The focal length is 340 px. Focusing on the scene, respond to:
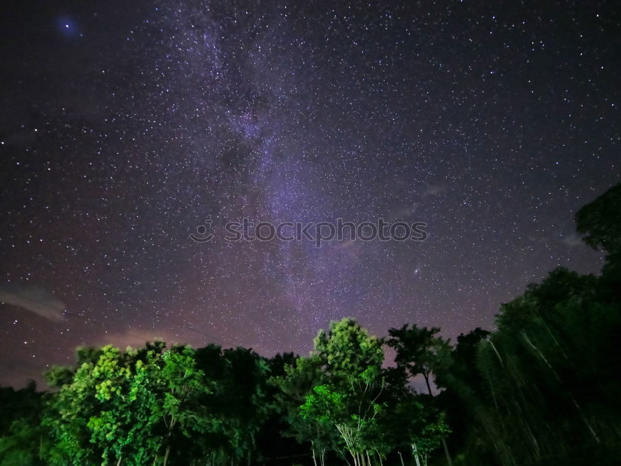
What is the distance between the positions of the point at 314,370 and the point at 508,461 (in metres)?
10.7

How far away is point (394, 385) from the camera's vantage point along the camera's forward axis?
24.2 metres

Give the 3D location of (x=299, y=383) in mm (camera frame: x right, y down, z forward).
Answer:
(-706, 9660, 21809)

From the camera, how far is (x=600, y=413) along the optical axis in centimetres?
1549

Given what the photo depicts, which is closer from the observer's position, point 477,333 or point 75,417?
point 75,417

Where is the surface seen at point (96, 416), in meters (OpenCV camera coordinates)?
(-12.10, 10.42, 19.15)

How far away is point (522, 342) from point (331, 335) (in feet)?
38.2

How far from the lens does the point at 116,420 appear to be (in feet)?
61.9

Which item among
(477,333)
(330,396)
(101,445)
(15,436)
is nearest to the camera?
(330,396)

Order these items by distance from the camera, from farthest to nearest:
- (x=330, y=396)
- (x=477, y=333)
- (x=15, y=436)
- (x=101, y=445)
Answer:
1. (x=477, y=333)
2. (x=15, y=436)
3. (x=101, y=445)
4. (x=330, y=396)

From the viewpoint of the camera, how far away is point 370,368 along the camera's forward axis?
14.5m

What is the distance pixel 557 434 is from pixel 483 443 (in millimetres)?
3930

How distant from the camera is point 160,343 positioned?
23.7m

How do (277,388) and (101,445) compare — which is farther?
(277,388)

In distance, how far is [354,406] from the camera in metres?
14.6

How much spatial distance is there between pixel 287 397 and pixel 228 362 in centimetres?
539

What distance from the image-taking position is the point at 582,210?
27194 millimetres

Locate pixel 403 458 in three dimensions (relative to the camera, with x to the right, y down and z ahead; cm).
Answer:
(817, 1981, 2984)

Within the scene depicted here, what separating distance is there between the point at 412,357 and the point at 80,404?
74.9 ft

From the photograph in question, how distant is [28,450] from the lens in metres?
21.9

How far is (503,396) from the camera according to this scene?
18.7 m

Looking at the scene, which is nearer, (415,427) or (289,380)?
(415,427)

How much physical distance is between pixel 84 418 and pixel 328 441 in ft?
50.5
